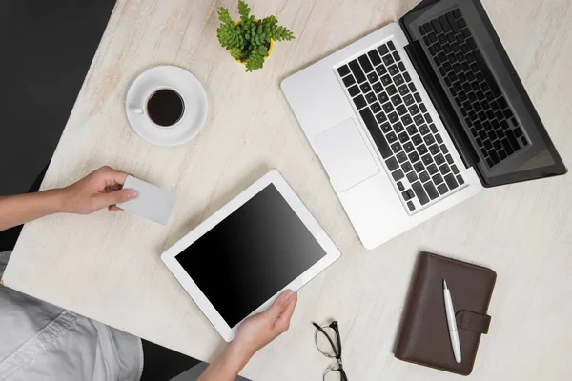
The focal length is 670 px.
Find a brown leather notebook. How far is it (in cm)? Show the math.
Position in the image: (434, 319)
Edges: (428, 366), (460, 261)
Span in the image = sqrt((460 - 428)^2 + (366 - 261)^2) = 110 px
Physical span: about 18.7 cm
Distance = focal length * physical span / span in the image = 670 * 18.7 / 110 = 113.9 cm
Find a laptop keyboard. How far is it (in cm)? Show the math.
Position in the image: (400, 127)
Edges: (364, 54), (437, 197)
Span in the image = sqrt((437 - 364)^2 + (197 - 54)^2) = 161 px
Physical span: about 27.1 cm
Distance = focal length * physical span / span in the image = 670 * 27.1 / 161 = 112.8 cm
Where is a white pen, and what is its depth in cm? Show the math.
Position in the image: (452, 323)
Edges: (443, 279), (459, 362)
Span in the image = sqrt((459 - 443)^2 + (362 - 279)^2) = 85 px
Physical span: about 14.3 cm
Distance = focal length * physical span / span in the image = 670 * 14.3 / 85 = 112.7 cm
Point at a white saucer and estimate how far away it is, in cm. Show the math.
Position in the image: (186, 93)
Edges: (131, 87), (203, 123)
Span in the image = sqrt((203 - 131)^2 + (123 - 87)^2) = 80 px
Physical span: about 13.5 cm
Distance = focal length * physical span / span in the image = 670 * 13.5 / 80 = 113.1 cm
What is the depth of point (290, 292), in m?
1.108
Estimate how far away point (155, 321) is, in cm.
114.1
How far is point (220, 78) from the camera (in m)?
1.138
